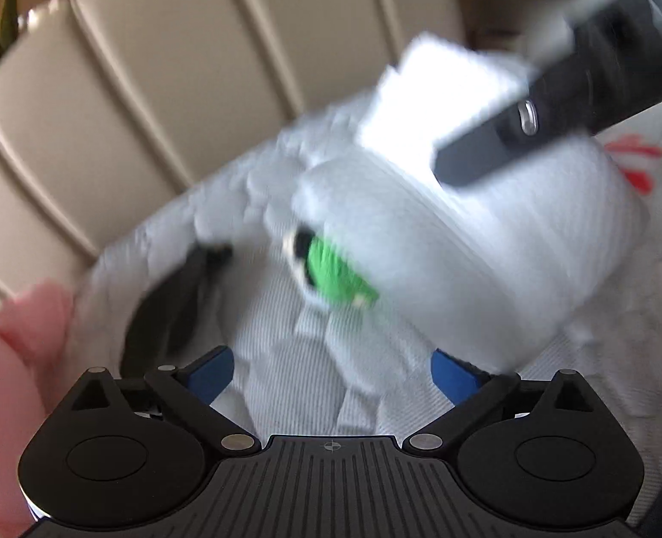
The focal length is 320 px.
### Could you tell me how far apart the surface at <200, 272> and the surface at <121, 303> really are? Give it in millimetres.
around 145 millimetres

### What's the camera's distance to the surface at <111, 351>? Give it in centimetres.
around 26.8 centimetres

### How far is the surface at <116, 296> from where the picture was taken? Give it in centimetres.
around 30.9 centimetres

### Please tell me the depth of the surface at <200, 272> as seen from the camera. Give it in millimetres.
around 243 millimetres

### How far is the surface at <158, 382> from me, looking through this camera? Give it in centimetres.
around 8.1 centimetres

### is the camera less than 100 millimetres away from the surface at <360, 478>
yep

